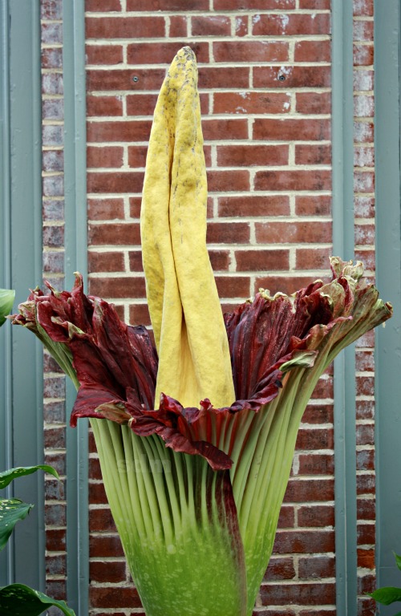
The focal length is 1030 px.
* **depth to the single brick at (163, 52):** 2.6m
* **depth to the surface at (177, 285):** 1.7m
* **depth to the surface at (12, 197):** 2.7m
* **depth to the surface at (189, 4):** 2.6m
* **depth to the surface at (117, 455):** 1.6m
